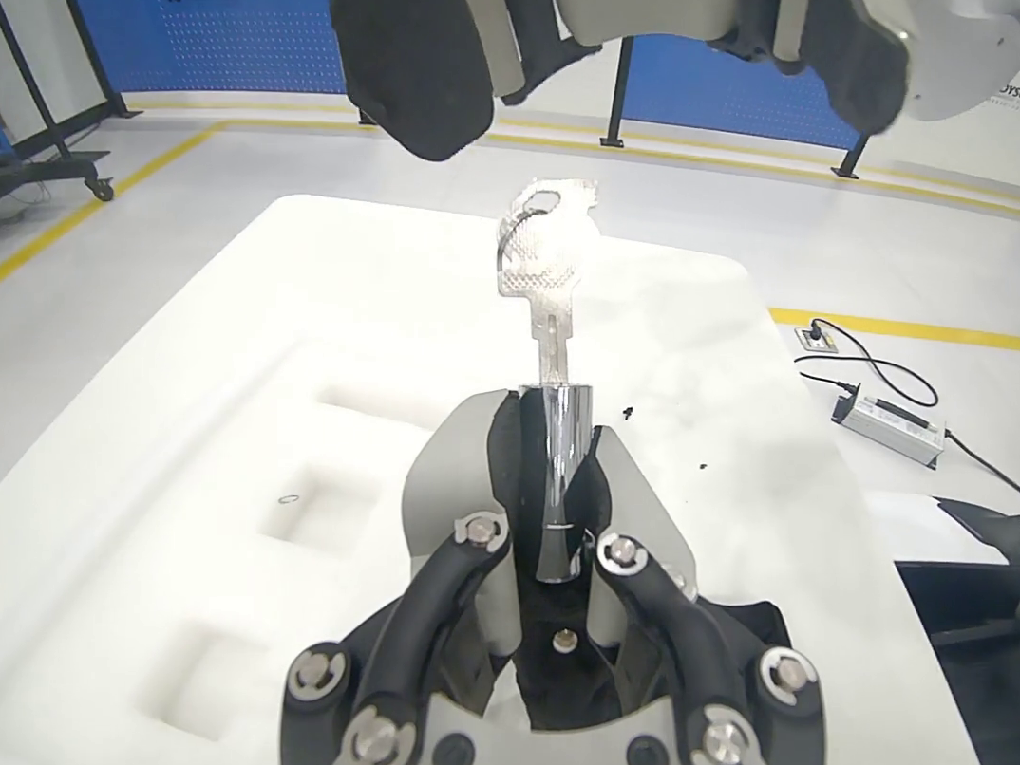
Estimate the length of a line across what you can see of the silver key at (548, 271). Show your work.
True size ≈ 4.8 cm
Opposite edges: (548, 180), (548, 383)
Apparent size = 383 - 180 = 203 px
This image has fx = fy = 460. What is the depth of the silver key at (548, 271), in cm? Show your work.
Depth = focal length · true size / apparent size = 460 · 4.8 / 203 = 10.9 cm
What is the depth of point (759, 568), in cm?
29.3
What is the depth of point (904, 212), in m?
2.44
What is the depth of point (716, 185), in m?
2.42
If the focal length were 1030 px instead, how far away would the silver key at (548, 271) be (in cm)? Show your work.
Depth = focal length · true size / apparent size = 1030 · 4.8 / 203 = 24.4 cm
